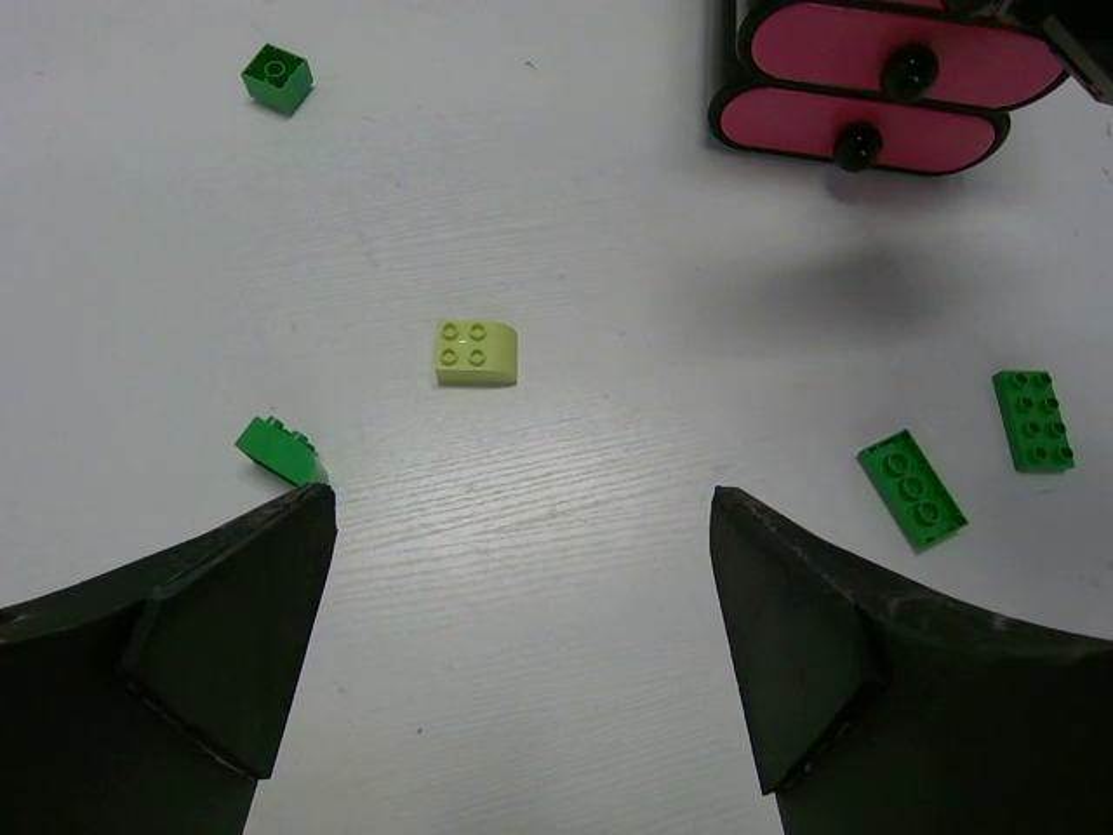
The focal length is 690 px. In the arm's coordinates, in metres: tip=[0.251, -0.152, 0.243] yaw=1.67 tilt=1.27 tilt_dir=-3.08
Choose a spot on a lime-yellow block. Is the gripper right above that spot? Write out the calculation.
Lime-yellow block: pixel (477, 352)
Going straight down, the gripper lands at: (490, 618)
Error right in the picture ≈ -0.013 m
Error up in the picture ≈ 0.146 m
Picture right, in the arm's axes = (cos(yaw), sin(yaw)) = (cos(1.67), sin(1.67)) = (-0.099, 0.995)
Picture up, in the arm's axes = (-sin(yaw), cos(yaw)) = (-0.995, -0.099)
Move = error right * picture right + error up * picture up = -0.013 * (-0.099, 0.995) + 0.146 * (-0.995, -0.099) = (-0.144, -0.027) m
New position = tip + move = (0.251, -0.152) + (-0.144, -0.027) = (0.107, -0.179) m
Length of the move = sqrt((-0.144)^2 + (-0.027)^2) = 0.147 m
Lined up (within 0.02 m)? 0.147 >= 0.02, so no
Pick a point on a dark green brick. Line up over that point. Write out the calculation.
Dark green brick: pixel (917, 500)
Going straight down, the gripper lands at: (490, 618)
Error right in the picture ≈ 0.246 m
Error up in the picture ≈ 0.067 m
Picture right, in the arm's axes = (cos(yaw), sin(yaw)) = (cos(1.67), sin(1.67)) = (-0.099, 0.995)
Picture up, in the arm's axes = (-sin(yaw), cos(yaw)) = (-0.995, -0.099)
Move = error right * picture right + error up * picture up = 0.246 * (-0.099, 0.995) + 0.067 * (-0.995, -0.099) = (-0.091, 0.238) m
New position = tip + move = (0.251, -0.152) + (-0.091, 0.238) = (0.160, 0.086) m
Length of the move = sqrt((-0.091)^2 + 0.238^2) = 0.255 m
Lined up to begin with (within 0.02 m)? 0.255 >= 0.02, so no
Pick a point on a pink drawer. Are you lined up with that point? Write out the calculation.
Pink drawer: pixel (825, 44)
Going straight down, the gripper lands at: (490, 618)
Error right in the picture ≈ 0.183 m
Error up in the picture ≈ 0.314 m
Picture right, in the arm's axes = (cos(yaw), sin(yaw)) = (cos(1.67), sin(1.67)) = (-0.099, 0.995)
Picture up, in the arm's axes = (-sin(yaw), cos(yaw)) = (-0.995, -0.099)
Move = error right * picture right + error up * picture up = 0.183 * (-0.099, 0.995) + 0.314 * (-0.995, -0.099) = (-0.331, 0.151) m
New position = tip + move = (0.251, -0.152) + (-0.331, 0.151) = (-0.080, -0.001) m
Length of the move = sqrt((-0.331)^2 + 0.151^2) = 0.364 m
Lined up (within 0.02 m)? 0.364 >= 0.02, so no
